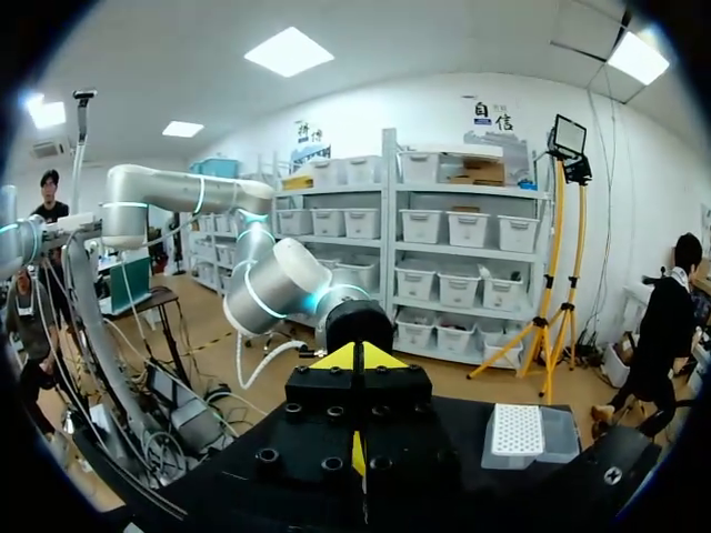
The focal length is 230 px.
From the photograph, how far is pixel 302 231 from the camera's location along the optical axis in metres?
2.020

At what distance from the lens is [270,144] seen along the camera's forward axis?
107.30 inches

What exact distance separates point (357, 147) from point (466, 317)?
190.4 cm

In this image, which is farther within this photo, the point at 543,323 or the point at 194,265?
the point at 194,265

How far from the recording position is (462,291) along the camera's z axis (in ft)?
4.766

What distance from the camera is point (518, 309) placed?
54.78 inches

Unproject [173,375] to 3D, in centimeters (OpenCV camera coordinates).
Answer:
(-102.8, 64.4, 86.5)

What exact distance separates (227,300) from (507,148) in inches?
85.72

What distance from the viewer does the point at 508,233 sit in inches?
50.79

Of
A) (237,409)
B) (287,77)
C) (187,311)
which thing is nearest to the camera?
(237,409)

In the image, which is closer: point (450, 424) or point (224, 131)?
point (450, 424)

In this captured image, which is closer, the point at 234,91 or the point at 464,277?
the point at 464,277

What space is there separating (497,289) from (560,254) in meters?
0.823

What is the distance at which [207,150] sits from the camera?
3551 mm

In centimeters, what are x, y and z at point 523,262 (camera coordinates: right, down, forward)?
(136.1, 2.7, 160.8)

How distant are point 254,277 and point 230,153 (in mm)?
3873

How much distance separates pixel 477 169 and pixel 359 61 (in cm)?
147.3

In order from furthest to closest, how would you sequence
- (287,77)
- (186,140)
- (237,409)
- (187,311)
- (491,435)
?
(186,140) → (187,311) → (287,77) → (237,409) → (491,435)

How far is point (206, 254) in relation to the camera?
3.116m

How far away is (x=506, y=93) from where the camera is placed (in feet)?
4.680

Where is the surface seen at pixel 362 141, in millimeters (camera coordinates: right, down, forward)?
(27, -1187, 2157)

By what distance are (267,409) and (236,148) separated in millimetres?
3612

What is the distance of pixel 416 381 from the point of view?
7.7 cm
